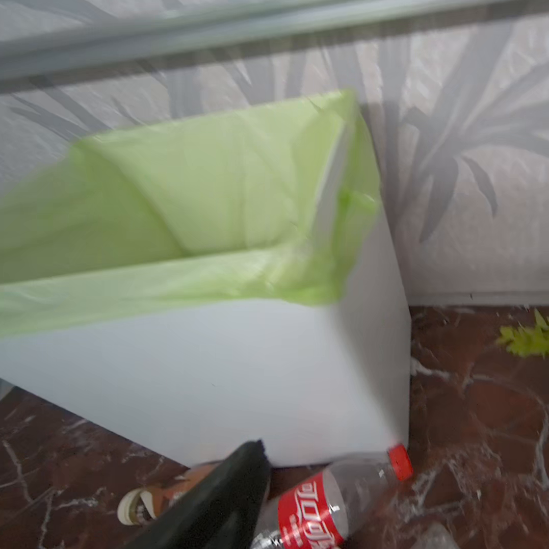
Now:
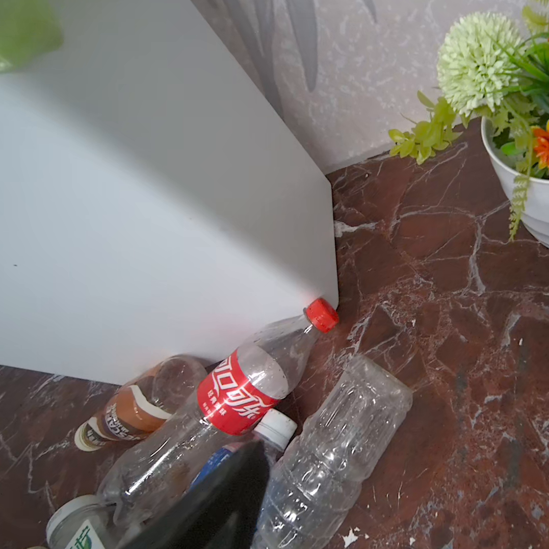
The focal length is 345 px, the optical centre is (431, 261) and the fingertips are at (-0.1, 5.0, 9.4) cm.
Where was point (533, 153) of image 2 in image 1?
out of view
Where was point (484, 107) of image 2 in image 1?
out of view
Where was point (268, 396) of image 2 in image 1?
[339, 534]
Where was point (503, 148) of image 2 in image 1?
out of view
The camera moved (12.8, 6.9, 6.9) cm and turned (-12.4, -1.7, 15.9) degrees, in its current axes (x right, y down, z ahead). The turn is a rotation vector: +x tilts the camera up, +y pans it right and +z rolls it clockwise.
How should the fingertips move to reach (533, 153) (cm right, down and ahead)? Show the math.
Match in image 1: out of view, so can't triangulate
Depth by eye ≈ 21.7 cm
Right of the camera ≈ 6.4 cm
Down from the camera ≈ -6.4 cm
Offset = (right, down, depth) − fingertips = (6.4, -6.4, 21.7) − (-0.1, 5.0, 9.4) = (6.5, -11.4, 12.3) cm
Between the fingers? no
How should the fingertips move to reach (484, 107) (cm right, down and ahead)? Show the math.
Match in image 1: out of view, so can't triangulate
Depth by eye ≈ 24.4 cm
Right of the camera ≈ 3.7 cm
Down from the camera ≈ -10.2 cm
Offset = (right, down, depth) − fingertips = (3.7, -10.2, 24.4) − (-0.1, 5.0, 9.4) = (3.8, -15.2, 15.0) cm
Between the fingers? no
